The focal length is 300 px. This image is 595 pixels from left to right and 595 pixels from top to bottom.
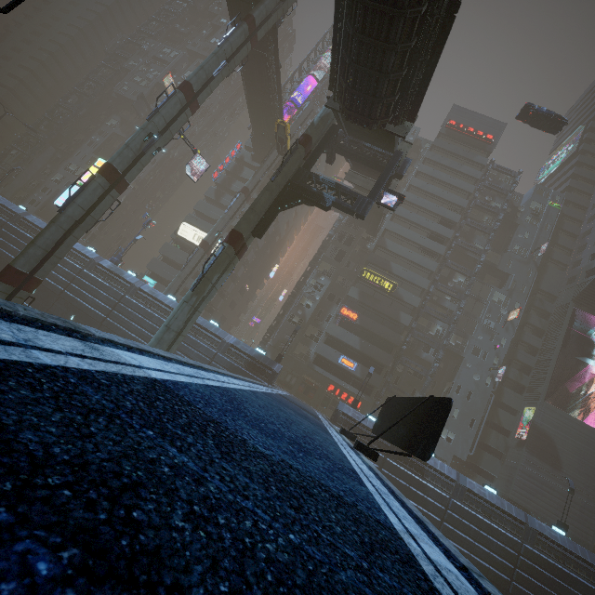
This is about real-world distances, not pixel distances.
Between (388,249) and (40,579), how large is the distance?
45.0m

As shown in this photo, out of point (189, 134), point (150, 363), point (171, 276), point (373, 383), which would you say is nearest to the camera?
point (150, 363)

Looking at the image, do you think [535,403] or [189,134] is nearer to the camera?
[535,403]

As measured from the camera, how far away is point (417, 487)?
25.1m

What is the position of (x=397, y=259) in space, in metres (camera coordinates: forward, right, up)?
(42.66, 14.33, 5.40)

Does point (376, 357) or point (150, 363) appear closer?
point (150, 363)

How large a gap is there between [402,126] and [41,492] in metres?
22.0

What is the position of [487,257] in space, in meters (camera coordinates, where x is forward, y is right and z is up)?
(45.41, 29.02, 6.17)

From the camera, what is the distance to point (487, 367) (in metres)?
40.2

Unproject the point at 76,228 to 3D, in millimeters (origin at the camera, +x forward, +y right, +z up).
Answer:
(20656, -15331, 4809)

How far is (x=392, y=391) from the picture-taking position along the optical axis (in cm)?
3769

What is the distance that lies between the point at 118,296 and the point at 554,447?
52971 millimetres

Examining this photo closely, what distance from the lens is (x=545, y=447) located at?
35.7 m

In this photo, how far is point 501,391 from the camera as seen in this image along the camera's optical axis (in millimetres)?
40594

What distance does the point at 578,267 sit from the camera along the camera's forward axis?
43.8 meters

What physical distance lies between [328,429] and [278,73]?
127ft

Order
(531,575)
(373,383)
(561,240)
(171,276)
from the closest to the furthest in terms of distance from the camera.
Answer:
1. (531,575)
2. (373,383)
3. (171,276)
4. (561,240)

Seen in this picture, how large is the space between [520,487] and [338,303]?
30320mm

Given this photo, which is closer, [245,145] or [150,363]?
[150,363]

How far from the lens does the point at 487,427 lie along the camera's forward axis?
129 feet

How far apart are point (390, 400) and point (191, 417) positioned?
14.0m

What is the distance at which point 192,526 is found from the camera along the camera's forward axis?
3.64 feet

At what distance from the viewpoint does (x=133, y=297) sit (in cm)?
3164
